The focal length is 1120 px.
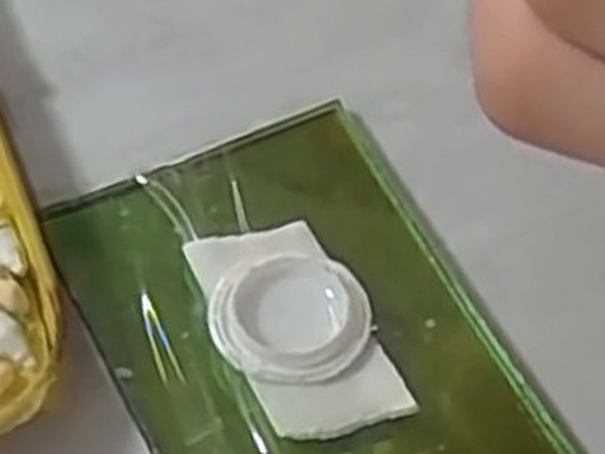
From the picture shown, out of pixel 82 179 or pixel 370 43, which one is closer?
pixel 82 179

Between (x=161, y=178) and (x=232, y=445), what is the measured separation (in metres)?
0.063

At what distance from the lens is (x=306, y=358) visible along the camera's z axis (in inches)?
7.76

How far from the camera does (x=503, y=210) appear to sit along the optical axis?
23.0 cm

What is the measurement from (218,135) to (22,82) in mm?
46

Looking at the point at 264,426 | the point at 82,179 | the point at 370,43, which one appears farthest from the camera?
the point at 370,43

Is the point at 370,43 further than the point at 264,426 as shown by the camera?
Yes

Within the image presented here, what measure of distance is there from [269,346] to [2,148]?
0.074 metres

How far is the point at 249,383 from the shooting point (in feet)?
0.642

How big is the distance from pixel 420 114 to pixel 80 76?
75mm

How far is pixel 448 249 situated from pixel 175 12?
3.52 inches

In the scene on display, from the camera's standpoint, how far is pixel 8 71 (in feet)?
0.816

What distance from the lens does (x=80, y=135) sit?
23.9 cm

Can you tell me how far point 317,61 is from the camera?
0.256 m

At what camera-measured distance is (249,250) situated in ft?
0.701

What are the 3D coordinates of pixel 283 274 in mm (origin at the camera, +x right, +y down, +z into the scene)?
(-4, 9, 208)

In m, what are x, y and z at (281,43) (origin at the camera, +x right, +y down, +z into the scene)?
(-0.005, -0.042, 0.260)

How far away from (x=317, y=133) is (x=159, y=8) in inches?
2.11

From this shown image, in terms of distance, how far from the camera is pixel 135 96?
0.807 feet

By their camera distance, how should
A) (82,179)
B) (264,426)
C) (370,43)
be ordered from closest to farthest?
(264,426) → (82,179) → (370,43)

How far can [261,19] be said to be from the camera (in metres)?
0.264

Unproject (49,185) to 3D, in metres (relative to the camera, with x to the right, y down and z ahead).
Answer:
(-0.052, -0.008, 0.230)
